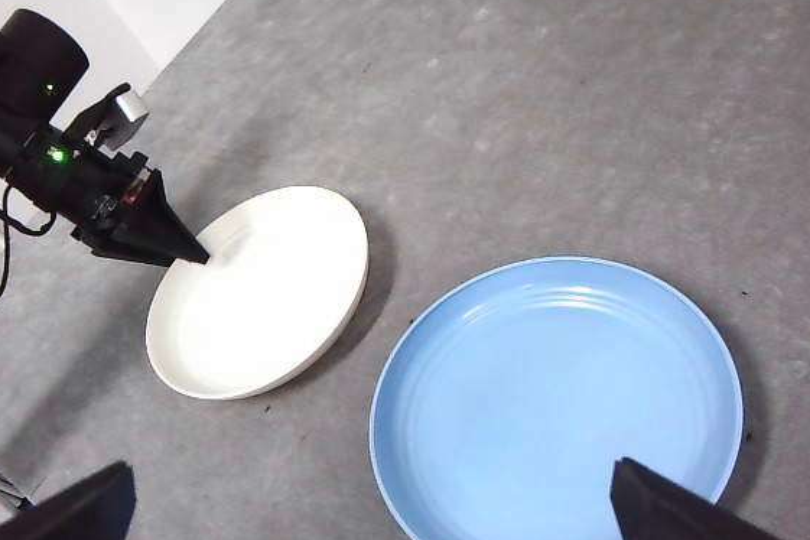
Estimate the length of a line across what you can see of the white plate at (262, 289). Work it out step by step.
Physical size ≈ 19.6 cm
Edges: (168, 386), (351, 203)
Size in pixels = √((351 - 168)² + (386 - 203)²) = 259 px
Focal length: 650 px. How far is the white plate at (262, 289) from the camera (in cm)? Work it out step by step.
Depth = focal length · physical size / size in pixels = 650 · 19.6 / 259 = 49.2 cm
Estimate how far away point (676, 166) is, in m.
0.436
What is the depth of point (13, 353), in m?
0.641
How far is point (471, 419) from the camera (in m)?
0.389
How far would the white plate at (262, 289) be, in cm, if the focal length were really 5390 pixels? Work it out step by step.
Depth = focal length · physical size / size in pixels = 5390 · 19.6 / 259 = 407.9 cm
